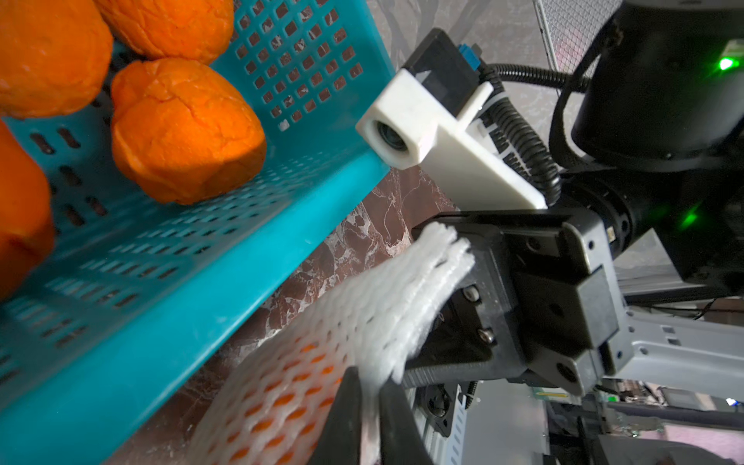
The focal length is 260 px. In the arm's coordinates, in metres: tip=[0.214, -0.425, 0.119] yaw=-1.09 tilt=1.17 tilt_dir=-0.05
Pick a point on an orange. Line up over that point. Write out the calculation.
Orange: pixel (281, 402)
Going straight down, the gripper lands at: (236, 373)
Error right in the picture ≈ -0.025 m (measured in the arm's xy plane; from this camera angle, the point appears right of the landing spot)
Error up in the picture ≈ -0.006 m
Picture right, in the arm's axes = (cos(yaw), sin(yaw)) = (cos(-1.09), sin(-1.09)) = (0.462, -0.887)
Picture up, in the arm's axes = (-sin(yaw), cos(yaw)) = (0.887, 0.462)
Move = error right * picture right + error up * picture up = -0.025 * (0.462, -0.887) + (-0.006) * (0.887, 0.462) = (-0.017, 0.019) m
Goal = tip + move = (0.214, -0.425) + (-0.017, 0.019) = (0.197, -0.406) m
Distance to move = sqrt((-0.017)^2 + 0.019^2) = 0.025 m
Lined up before moving (within 0.02 m)? 0.025 >= 0.02, so no
